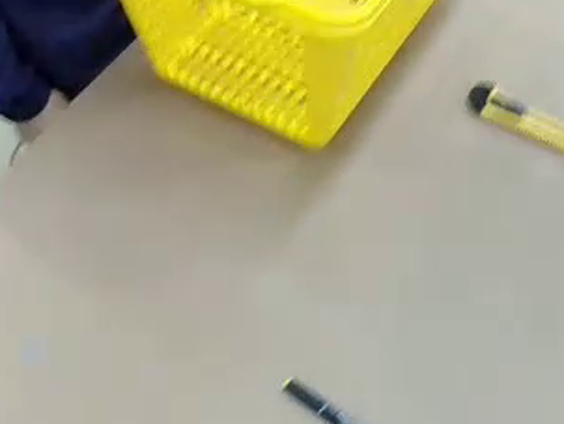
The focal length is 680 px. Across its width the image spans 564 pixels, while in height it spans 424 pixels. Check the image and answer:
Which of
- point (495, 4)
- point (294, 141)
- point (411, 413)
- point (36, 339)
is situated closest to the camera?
point (411, 413)

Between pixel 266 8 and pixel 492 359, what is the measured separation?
31.3 centimetres

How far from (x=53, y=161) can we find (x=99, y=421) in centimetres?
24.8

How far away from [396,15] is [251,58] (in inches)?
4.98

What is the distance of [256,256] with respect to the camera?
1.809 feet

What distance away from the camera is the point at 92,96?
2.114ft

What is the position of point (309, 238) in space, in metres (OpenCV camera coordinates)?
(0.022, 0.021, 0.561)

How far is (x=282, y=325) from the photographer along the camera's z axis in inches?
20.47

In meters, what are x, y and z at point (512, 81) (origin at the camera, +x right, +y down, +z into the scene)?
(0.232, -0.136, 0.654)

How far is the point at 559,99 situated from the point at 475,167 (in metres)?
0.135

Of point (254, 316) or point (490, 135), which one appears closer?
point (254, 316)

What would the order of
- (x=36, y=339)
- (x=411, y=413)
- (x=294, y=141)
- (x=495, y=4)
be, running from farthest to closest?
(x=495, y=4) > (x=294, y=141) > (x=36, y=339) > (x=411, y=413)

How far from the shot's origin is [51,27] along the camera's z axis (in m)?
0.695

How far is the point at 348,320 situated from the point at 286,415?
0.090 m

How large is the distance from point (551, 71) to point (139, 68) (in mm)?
425

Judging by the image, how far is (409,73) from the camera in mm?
655

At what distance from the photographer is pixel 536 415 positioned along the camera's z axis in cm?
47.7

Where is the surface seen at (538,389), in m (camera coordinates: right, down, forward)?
(0.199, 0.138, 0.488)

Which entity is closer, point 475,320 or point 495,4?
point 475,320

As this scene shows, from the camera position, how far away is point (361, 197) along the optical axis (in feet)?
1.905

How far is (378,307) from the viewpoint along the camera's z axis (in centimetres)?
52.8

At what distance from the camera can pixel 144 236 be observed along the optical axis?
56.2cm

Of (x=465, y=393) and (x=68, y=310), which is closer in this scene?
(x=465, y=393)
